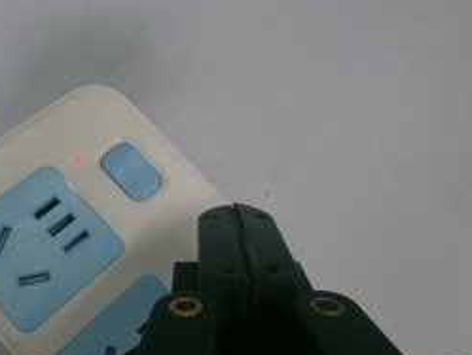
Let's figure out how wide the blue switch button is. 0.011 m
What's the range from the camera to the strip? 0.126 m
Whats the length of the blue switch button 0.018 m
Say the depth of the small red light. 0.119 m
